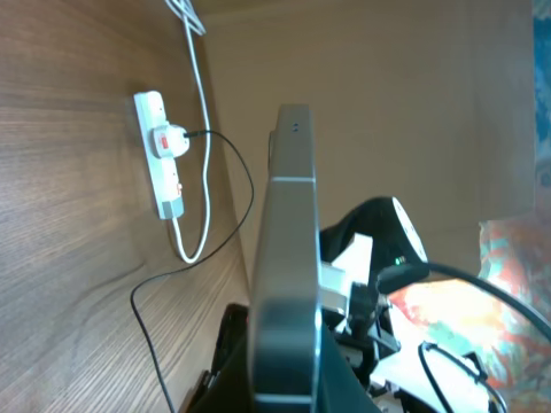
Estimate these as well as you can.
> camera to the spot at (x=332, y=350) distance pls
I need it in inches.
2.9 in
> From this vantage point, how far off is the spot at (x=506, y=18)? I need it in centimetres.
82.1 cm
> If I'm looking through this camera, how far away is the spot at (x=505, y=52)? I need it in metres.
0.836 m
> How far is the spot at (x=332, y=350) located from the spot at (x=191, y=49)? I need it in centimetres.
85.8 cm
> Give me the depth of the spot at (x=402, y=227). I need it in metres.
0.260 m
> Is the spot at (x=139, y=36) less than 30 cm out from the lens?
no
